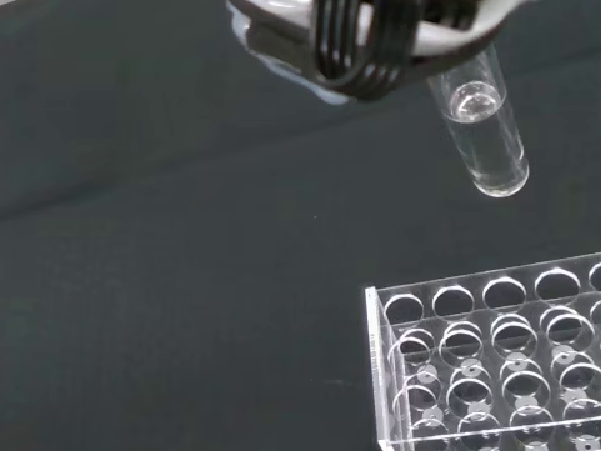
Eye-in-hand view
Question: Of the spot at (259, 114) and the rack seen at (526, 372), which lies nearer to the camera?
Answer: the rack seen at (526, 372)

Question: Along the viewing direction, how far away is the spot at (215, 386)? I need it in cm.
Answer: 46.2 cm

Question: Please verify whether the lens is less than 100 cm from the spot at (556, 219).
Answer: yes

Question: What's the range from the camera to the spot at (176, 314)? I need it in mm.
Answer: 504 mm

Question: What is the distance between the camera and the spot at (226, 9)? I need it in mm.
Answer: 700 mm

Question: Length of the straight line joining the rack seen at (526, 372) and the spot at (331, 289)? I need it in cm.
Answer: 12.7 cm

